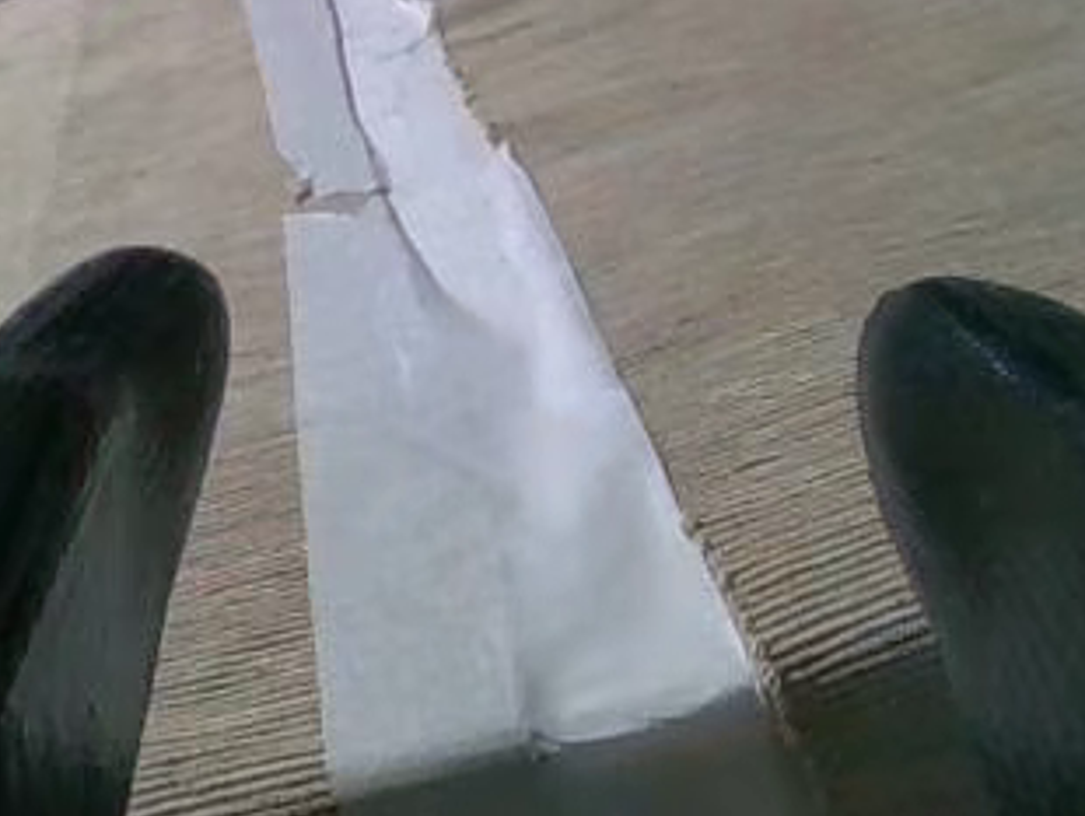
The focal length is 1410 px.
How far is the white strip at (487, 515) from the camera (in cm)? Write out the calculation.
Actual span ≈ 4.5 cm
Edges: (308, 587), (653, 449)
Span in pixels = sqrt((653 - 308)^2 + (587 - 449)^2) = 372 px
Depth = focal length * actual span / span in pixels = 1410 * 4.5 / 372 = 17.1 cm
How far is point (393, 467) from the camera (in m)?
0.182
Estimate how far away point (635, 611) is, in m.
0.151
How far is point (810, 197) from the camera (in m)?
0.210
